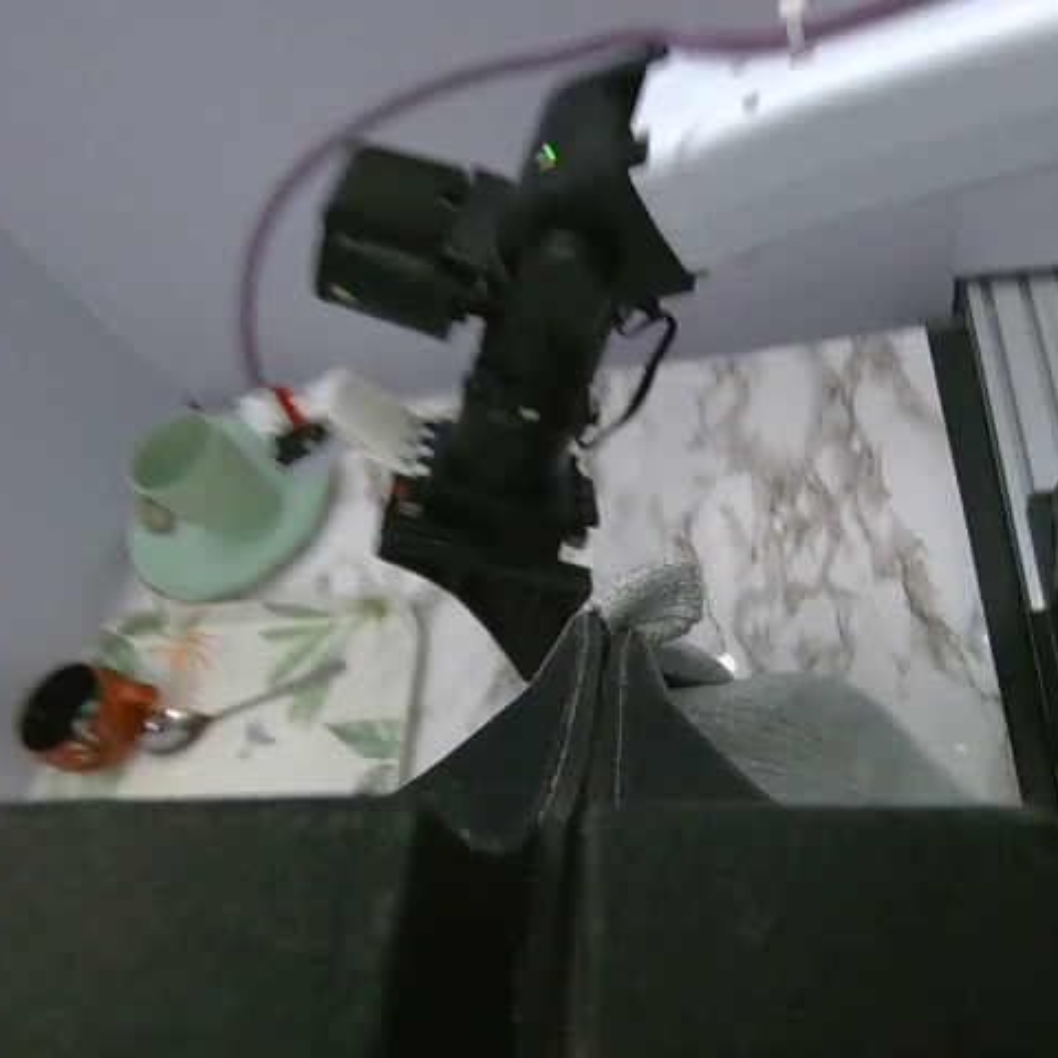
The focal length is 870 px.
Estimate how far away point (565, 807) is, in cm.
7.4
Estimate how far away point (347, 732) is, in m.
0.65
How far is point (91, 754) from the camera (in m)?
0.64
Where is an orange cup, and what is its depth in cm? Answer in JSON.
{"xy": [80, 721], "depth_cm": 65.1}
